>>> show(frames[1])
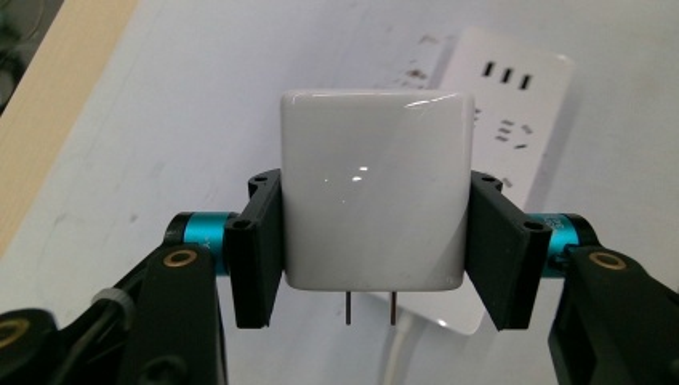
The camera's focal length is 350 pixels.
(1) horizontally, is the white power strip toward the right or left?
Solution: right
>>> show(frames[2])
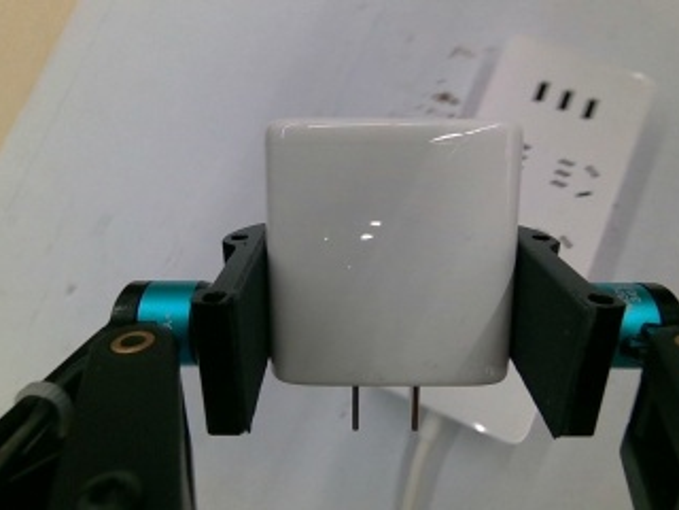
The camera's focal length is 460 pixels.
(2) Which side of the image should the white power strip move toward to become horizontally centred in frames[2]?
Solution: left
